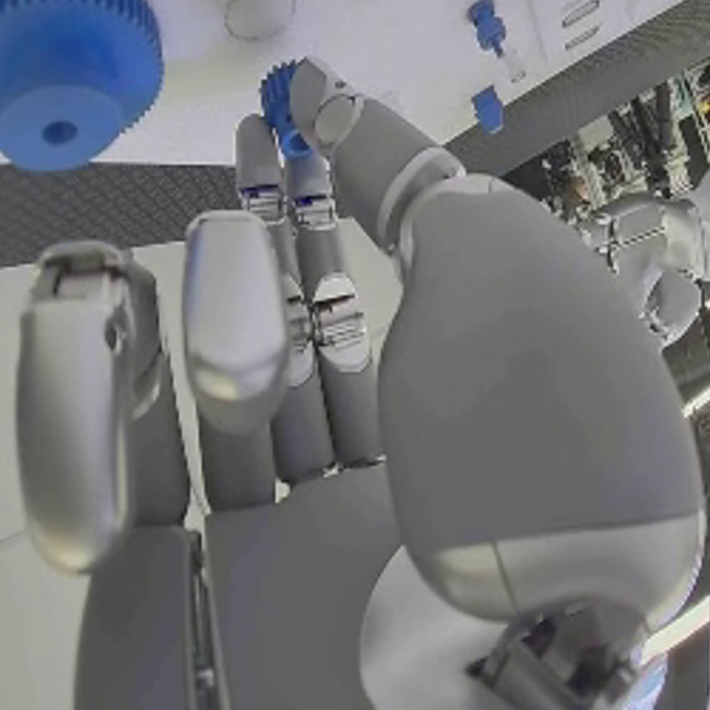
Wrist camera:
Prompt: Which sits further from the lens, the surface at (228, 137) or the surface at (427, 1)?
Response: The surface at (228, 137)

Prompt: Say the depth of the surface at (72, 78). Answer in mm.
Response: 68 mm

Prompt: The surface at (560, 86) or the surface at (549, 12): which one is farther away from the camera?
Response: The surface at (560, 86)

Prompt: Give me the depth of the surface at (356, 46). Answer in mm.
Response: 137 mm

Prompt: Tell me how far into the scene the surface at (183, 12) sits, measured from the camera. Answer in mm.
Response: 87 mm

Prompt: Distance from the surface at (183, 12) to the surface at (228, 137) in mm?
Response: 82 mm

